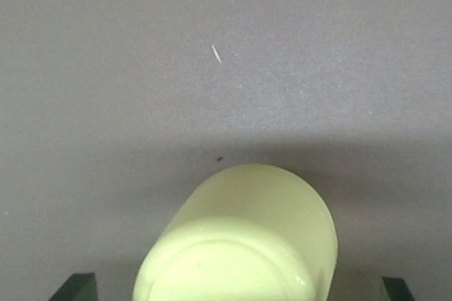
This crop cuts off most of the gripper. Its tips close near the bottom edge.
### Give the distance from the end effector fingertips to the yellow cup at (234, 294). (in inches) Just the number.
1.0

